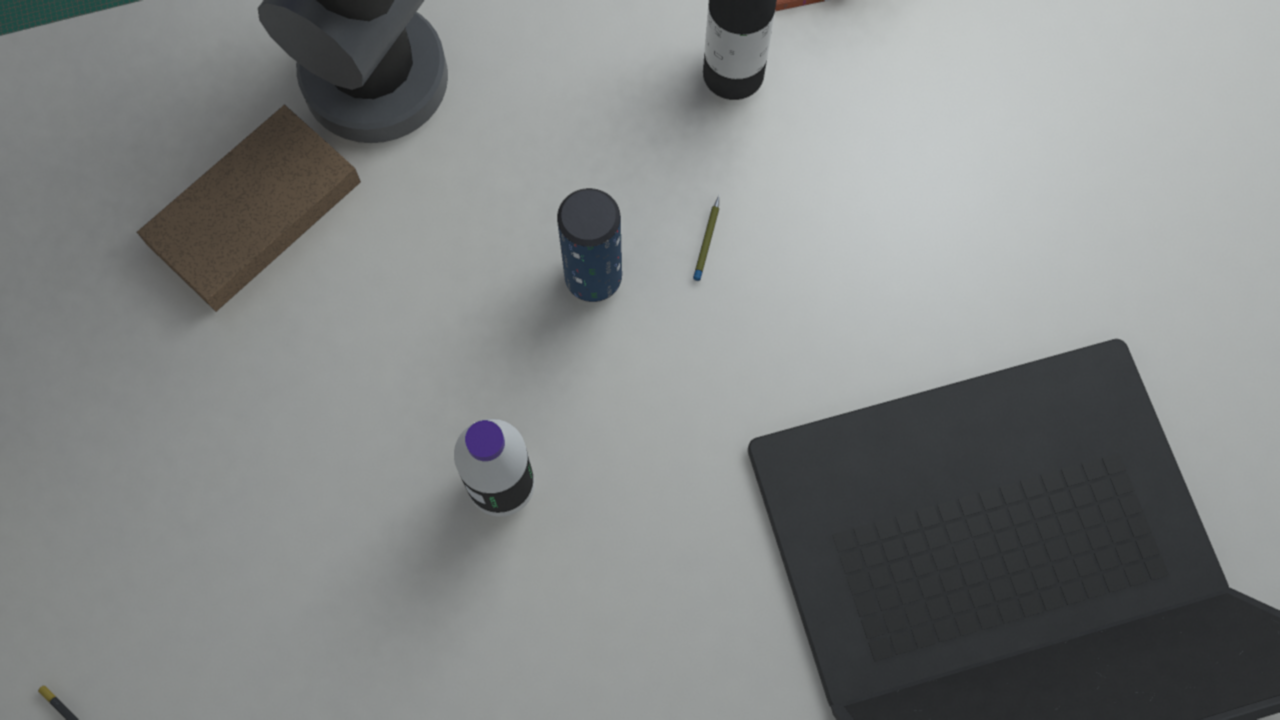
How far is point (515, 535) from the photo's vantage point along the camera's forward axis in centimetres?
120.9

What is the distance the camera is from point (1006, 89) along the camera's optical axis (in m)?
1.353

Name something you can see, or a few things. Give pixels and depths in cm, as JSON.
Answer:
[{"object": "pen", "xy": [706, 240], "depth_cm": 129.2}, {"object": "can", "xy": [590, 244], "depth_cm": 115.6}]

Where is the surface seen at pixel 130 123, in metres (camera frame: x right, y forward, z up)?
(-0.486, 1.339, 0.226)

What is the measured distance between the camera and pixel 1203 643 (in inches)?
42.71

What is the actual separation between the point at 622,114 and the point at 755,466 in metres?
0.370

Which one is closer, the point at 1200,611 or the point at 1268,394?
the point at 1200,611

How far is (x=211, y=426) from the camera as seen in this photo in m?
1.241

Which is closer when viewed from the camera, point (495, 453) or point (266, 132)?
point (495, 453)

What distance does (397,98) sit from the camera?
130.9cm

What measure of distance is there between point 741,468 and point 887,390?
15.0 centimetres

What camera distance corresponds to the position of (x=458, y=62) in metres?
1.362

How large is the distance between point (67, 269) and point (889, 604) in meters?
0.798

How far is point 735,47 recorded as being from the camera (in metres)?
1.260

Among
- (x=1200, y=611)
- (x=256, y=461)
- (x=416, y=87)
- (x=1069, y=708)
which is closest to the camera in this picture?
(x=1069, y=708)

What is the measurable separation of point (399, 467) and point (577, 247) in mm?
254

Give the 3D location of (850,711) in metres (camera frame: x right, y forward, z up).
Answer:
(0.169, 1.128, -0.283)

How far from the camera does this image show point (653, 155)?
1.329 m
